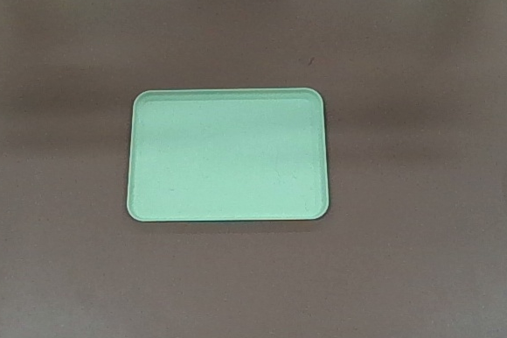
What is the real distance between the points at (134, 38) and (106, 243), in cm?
44.0
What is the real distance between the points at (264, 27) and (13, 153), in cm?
57.5
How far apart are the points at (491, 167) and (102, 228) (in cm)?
75.7
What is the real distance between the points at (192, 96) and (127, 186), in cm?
22.5
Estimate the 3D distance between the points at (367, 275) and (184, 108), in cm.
47.9
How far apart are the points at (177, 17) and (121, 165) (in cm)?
35.0
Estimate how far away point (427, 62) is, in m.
1.20
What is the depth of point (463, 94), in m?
1.17
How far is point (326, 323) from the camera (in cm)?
101.9
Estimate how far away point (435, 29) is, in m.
1.23
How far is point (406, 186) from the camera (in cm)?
110.5
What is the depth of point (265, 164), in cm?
112.3
